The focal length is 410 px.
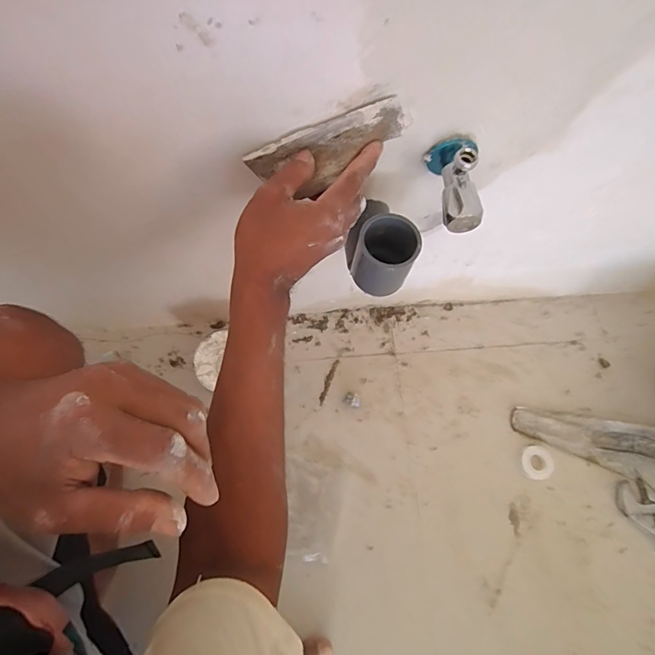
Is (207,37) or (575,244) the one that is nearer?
(207,37)

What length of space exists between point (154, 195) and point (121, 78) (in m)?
0.132

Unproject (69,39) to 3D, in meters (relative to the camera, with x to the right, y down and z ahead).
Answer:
(-0.157, -0.175, 0.250)

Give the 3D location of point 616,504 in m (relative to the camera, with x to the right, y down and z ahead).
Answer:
(0.458, 0.280, 0.649)

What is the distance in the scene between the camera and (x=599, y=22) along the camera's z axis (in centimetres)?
28.2

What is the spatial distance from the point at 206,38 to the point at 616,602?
2.804ft

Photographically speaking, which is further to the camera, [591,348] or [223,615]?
[591,348]

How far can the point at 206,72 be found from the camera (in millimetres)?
291

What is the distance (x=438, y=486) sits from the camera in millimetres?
658

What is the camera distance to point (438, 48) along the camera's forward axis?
0.961 ft

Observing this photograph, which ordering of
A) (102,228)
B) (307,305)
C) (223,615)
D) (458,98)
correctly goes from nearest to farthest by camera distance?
(223,615)
(458,98)
(102,228)
(307,305)

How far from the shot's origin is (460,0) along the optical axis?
0.866ft

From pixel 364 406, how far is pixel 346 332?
137 millimetres

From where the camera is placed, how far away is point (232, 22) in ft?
0.858

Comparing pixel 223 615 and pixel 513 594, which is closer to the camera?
pixel 223 615

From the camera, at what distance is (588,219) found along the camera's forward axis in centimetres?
53.4

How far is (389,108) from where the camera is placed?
33.2 cm

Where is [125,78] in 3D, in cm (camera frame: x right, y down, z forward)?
(-13.9, -17.1, 28.3)

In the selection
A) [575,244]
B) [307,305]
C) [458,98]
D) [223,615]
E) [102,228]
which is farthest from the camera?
[307,305]

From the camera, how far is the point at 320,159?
35.3 cm

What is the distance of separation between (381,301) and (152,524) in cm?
59.1

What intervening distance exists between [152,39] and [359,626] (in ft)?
2.359

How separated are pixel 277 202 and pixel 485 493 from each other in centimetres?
57.4
